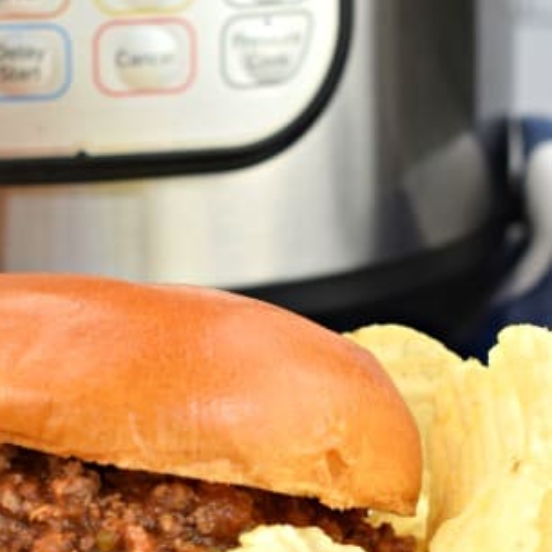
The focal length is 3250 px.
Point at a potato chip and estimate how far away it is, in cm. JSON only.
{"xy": [420, 399], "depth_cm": 64.8}
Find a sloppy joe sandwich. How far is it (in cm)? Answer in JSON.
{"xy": [82, 502], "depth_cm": 58.6}
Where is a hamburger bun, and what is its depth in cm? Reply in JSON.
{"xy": [125, 420], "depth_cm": 57.2}
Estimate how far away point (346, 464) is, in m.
0.585
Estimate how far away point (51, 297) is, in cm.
59.4
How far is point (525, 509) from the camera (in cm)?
58.2
